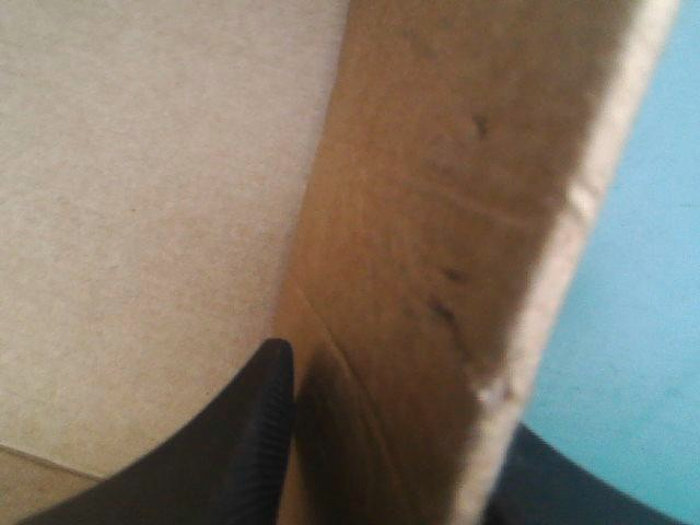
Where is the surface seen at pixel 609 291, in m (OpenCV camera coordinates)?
(0.073, 0.015, 0.152)

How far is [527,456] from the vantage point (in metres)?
0.076

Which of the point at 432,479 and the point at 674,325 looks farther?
the point at 674,325

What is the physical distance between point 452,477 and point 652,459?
117 millimetres

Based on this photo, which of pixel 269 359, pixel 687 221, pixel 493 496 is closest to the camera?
pixel 493 496

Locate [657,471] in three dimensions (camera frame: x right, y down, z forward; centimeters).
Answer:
(8.9, 6.8, 15.7)

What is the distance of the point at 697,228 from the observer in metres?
0.146

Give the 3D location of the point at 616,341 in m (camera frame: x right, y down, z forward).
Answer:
(0.075, 0.030, 0.154)

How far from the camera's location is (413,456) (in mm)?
80

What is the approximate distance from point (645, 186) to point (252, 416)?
0.120 metres

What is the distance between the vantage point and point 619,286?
15.1 centimetres

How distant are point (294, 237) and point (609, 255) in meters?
0.087

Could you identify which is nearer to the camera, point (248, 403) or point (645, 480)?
point (248, 403)

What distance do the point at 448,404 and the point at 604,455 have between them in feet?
0.366

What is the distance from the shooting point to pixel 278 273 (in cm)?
15.0

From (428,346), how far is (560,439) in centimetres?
10.2

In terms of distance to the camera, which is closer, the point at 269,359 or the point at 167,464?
the point at 167,464

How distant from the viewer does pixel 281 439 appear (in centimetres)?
10.6

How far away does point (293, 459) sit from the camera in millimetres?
126

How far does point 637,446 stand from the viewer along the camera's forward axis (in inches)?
6.18

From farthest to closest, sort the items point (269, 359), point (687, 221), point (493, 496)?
1. point (687, 221)
2. point (269, 359)
3. point (493, 496)

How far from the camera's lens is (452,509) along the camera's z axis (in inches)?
2.82
